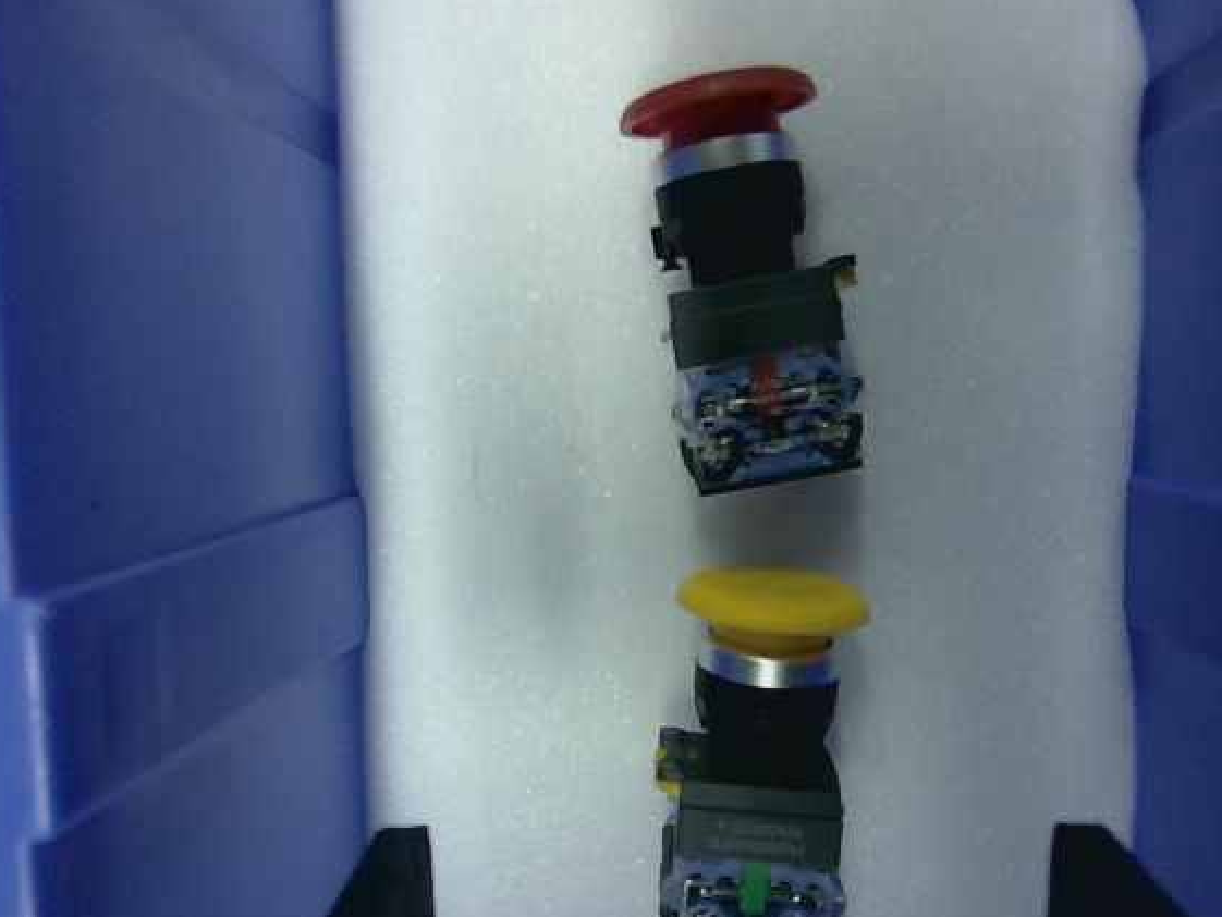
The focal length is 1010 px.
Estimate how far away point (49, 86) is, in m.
0.128
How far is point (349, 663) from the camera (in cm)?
21.9
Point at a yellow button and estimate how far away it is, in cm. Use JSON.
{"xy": [765, 600], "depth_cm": 19.8}
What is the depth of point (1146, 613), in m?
0.210
